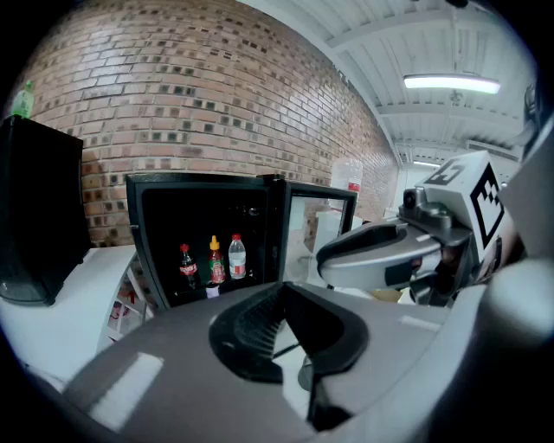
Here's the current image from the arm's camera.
Question: Looking at this photo, what's the depth of point (220, 255)? Answer in cm. Digits only.
Answer: 43

Question: Measure the straight-line distance from point (391, 176) to point (226, 141). Answer in cm. Digits only.
Answer: 433

Question: Please report the distance between the lens and point (335, 138). Answer in cm. Digits only.
Answer: 108

Question: Give me the range from the camera to point (391, 176). Answer in cm. Digits only.
Answer: 300

Question: Which of point (383, 143) and point (205, 143) is the camera farther from?
Answer: point (383, 143)

Question: Say the depth of point (226, 141). Answer in cm. Digits only.
Answer: 58

Question: How far away from the viewer does point (214, 283) sit? Answer in cm. Digits only.
Answer: 43

